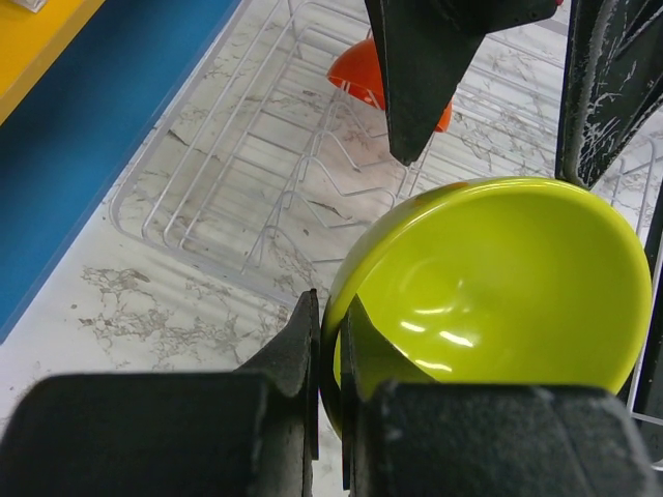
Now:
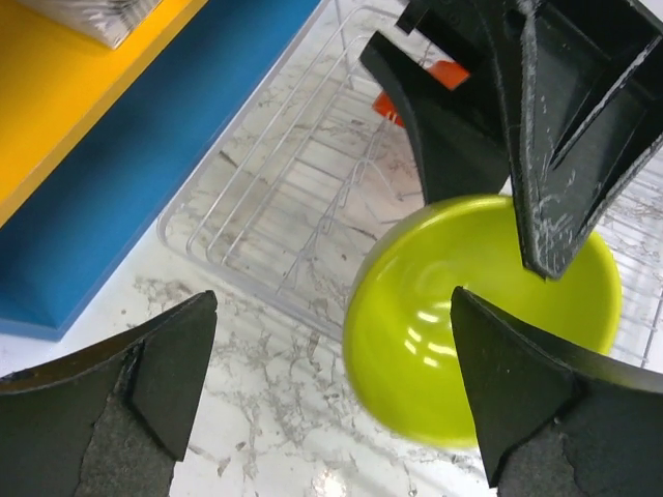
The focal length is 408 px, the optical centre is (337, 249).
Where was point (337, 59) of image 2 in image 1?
[284, 26]
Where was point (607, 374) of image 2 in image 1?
on the gripper
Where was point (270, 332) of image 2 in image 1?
[237, 314]
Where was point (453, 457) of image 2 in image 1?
hidden
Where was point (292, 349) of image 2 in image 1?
[261, 328]
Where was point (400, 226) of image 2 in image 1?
moved
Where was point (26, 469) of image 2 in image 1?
on the gripper
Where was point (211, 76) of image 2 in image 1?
[147, 45]
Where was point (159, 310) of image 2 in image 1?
[114, 301]
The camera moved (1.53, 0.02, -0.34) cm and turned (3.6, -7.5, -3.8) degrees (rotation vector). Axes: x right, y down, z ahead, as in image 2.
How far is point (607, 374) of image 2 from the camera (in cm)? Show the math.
In image 1: it moves with the camera, so can't triangulate
Depth ≈ 7.3 cm
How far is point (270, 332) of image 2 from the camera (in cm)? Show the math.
In image 1: (237, 314)
Lens distortion: small
Corrected for the turn = (237, 314) rotated by (-3.6, 7.5, 3.8) degrees = (286, 334)
Disparity in x = 286 − 270 = 16 px
Pixels from centre = 286 − 337 = -51 px
Depth = (focal length × move right − pixels from centre × move ahead) / disparity = (408 × 1.53 − (-51) × (-0.34)) / 16 = (624.24 − 17.34) / 16 = 606.9 / 16 = 37.9 cm
